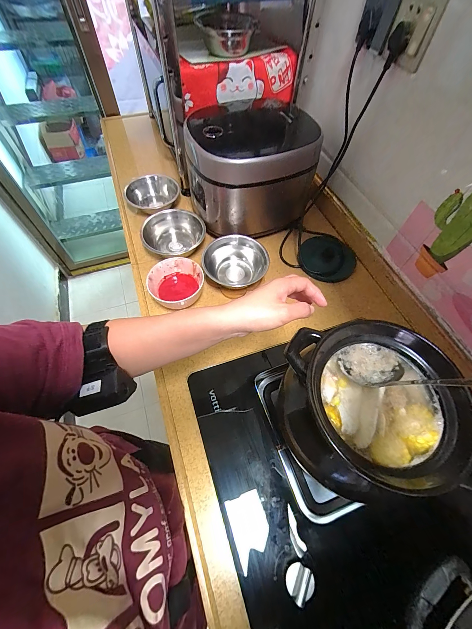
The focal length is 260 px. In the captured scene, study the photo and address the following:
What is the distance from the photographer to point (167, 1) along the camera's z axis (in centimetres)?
48.3

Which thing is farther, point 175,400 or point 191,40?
point 191,40

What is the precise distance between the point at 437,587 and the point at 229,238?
1.986 ft

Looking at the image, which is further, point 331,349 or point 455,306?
point 455,306

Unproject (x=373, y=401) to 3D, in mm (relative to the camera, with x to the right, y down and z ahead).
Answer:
(164, 104, 313)

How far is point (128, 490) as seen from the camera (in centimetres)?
22.4

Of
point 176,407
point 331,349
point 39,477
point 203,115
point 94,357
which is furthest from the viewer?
point 203,115

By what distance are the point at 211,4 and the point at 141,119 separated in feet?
2.15

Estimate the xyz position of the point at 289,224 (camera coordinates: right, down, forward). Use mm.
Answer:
(147, -244, 716)

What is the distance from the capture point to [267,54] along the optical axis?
2.171 ft

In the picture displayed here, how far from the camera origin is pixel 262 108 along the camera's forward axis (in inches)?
29.07

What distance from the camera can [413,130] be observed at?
506 millimetres

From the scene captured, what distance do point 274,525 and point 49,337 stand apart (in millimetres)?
398

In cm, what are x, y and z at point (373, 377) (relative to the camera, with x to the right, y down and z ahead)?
(16.9, 7.7, 32.3)

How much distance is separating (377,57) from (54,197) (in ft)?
6.81

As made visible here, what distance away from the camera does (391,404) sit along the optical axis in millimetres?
313

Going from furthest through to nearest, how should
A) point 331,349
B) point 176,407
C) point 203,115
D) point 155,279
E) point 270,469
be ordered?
point 203,115 > point 155,279 > point 176,407 > point 270,469 > point 331,349

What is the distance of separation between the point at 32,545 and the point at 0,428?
2.74 inches

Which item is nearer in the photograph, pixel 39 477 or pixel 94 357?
pixel 39 477

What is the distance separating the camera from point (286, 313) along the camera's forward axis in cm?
28.3

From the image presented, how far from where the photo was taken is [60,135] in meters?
1.95

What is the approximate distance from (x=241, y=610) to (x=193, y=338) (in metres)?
0.38

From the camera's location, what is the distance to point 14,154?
1.40 meters
